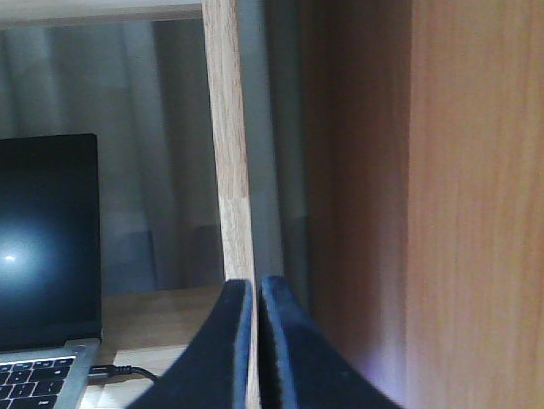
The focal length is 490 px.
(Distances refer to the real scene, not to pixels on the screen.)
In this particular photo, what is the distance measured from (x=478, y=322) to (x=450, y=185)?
9.6cm

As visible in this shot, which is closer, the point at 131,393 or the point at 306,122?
the point at 131,393

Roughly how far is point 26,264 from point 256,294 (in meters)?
0.330

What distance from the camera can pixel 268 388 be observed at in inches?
3.70

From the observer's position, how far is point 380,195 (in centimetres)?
44.6

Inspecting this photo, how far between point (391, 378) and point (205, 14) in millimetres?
334

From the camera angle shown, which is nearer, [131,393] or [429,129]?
[429,129]

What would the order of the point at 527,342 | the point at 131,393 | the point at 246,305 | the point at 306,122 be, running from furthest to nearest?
1. the point at 306,122
2. the point at 131,393
3. the point at 527,342
4. the point at 246,305

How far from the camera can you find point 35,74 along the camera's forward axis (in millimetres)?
598

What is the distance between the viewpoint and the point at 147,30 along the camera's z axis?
2.039 ft

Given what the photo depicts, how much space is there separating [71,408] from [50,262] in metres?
0.159

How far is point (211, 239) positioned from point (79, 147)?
0.218 m

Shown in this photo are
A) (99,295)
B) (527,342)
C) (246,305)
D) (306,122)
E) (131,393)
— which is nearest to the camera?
(246,305)

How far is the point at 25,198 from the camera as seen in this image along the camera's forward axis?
0.509 metres

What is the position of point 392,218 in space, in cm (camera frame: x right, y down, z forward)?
(10.2, 1.2, 42.6)

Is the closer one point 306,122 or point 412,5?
point 412,5

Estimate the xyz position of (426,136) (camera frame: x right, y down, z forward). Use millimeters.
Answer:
(112, -50, 361)

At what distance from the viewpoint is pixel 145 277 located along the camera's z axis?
653 mm

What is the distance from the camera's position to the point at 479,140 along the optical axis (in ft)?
1.039

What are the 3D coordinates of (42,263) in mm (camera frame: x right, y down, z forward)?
(-235, 61, 502)

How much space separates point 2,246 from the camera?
1.646 feet

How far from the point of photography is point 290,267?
763 mm

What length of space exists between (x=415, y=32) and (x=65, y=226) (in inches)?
15.01
